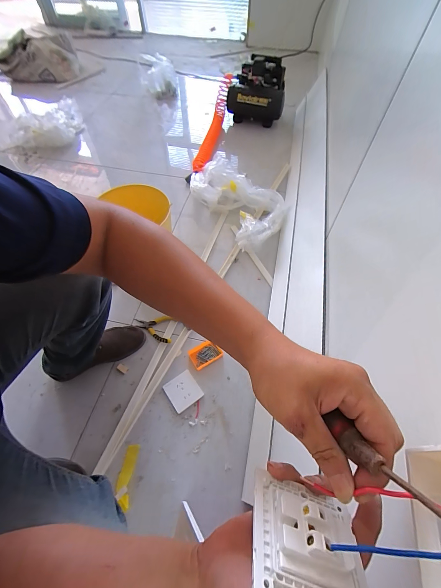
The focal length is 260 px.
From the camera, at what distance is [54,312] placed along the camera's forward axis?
41.8 cm

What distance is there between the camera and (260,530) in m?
0.192

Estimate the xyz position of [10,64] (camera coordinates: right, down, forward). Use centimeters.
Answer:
(-103.8, -113.5, 129.0)

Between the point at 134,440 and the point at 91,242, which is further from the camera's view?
the point at 134,440

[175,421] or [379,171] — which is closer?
[175,421]

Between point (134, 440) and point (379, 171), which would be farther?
point (379, 171)

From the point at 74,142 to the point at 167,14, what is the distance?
128.0 centimetres

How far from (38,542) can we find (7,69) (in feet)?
6.360

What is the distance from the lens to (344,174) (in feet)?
3.556

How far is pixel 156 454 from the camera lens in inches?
25.20

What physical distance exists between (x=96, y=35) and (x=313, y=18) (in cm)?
120.6

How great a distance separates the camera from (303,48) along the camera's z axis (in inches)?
60.70

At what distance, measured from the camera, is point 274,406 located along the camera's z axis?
20.8 centimetres

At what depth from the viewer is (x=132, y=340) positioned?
747 millimetres

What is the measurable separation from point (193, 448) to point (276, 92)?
1.568 meters

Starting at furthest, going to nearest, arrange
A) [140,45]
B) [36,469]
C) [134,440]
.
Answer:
[140,45] > [134,440] > [36,469]

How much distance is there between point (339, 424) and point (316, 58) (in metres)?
2.305

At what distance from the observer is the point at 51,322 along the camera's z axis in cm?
42.3

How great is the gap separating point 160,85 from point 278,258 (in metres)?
1.272

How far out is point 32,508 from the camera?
12.83 inches

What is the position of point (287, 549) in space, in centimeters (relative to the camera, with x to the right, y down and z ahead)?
(4.6, 17.4, 17.8)

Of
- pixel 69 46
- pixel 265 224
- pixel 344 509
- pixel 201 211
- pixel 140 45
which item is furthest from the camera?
pixel 140 45

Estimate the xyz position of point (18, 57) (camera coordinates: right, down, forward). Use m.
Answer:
(-0.993, -1.167, 1.283)
